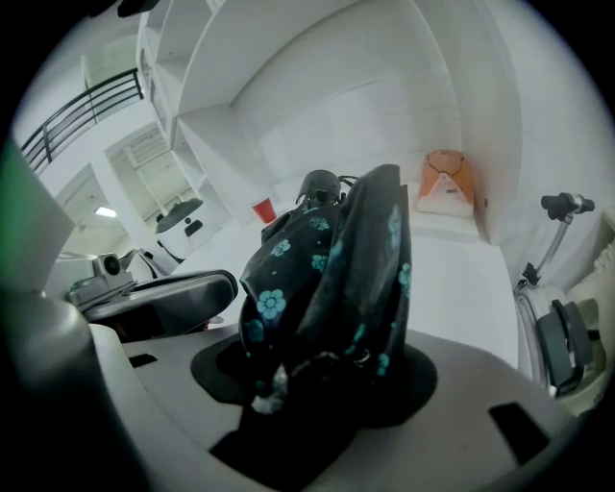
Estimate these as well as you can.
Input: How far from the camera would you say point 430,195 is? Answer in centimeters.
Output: about 18 centimeters
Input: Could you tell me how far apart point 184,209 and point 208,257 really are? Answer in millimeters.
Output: about 929 millimeters
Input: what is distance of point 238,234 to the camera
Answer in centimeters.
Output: about 56 centimeters
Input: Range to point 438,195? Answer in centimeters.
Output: about 17 centimeters
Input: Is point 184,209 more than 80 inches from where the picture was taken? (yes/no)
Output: no
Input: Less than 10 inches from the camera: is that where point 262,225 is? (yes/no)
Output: no
